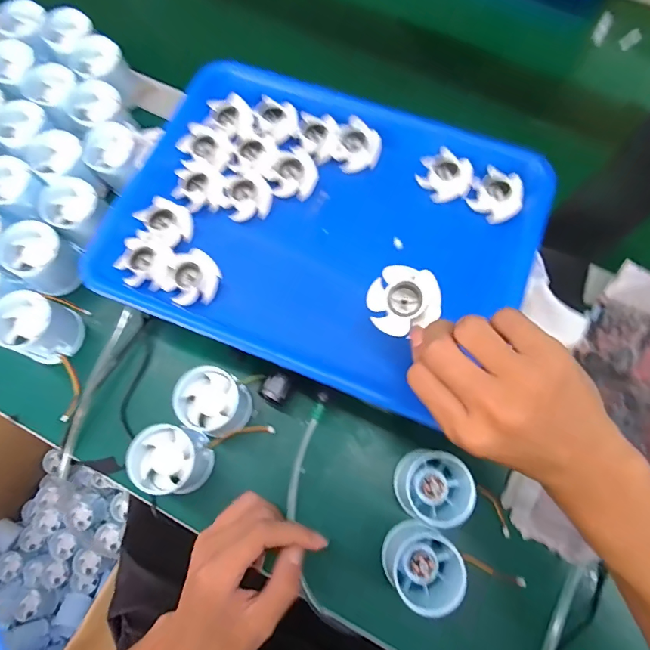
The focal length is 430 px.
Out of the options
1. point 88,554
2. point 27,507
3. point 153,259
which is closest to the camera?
point 153,259

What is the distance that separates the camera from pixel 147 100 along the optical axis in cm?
50.5

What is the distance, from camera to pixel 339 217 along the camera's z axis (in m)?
0.38

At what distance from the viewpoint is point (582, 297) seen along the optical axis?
412 millimetres

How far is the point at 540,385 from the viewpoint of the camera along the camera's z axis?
21.2cm

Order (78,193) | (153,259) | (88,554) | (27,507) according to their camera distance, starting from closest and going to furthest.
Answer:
(153,259) → (78,193) → (88,554) → (27,507)

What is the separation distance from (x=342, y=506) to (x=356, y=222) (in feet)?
0.81

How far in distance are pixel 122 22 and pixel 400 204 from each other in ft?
3.76

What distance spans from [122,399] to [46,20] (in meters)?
0.43

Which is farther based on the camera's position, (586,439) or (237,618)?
(237,618)

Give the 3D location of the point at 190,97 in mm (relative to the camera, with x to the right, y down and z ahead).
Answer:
(-124, -209, 392)

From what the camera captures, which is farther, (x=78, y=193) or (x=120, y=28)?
(x=120, y=28)

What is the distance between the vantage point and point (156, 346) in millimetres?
412

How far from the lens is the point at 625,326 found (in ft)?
1.29

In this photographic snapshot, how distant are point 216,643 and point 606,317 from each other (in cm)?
41.0

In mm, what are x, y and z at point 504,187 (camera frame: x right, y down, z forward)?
(154, -118, 366)

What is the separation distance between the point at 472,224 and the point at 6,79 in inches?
19.76

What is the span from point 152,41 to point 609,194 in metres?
1.24

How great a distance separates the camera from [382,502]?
36.6 cm

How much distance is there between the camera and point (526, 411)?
20.8cm

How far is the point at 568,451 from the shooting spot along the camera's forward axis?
224 mm

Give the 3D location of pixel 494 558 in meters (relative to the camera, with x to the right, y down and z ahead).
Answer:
(0.143, 0.197, 0.359)

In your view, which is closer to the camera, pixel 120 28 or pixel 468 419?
pixel 468 419
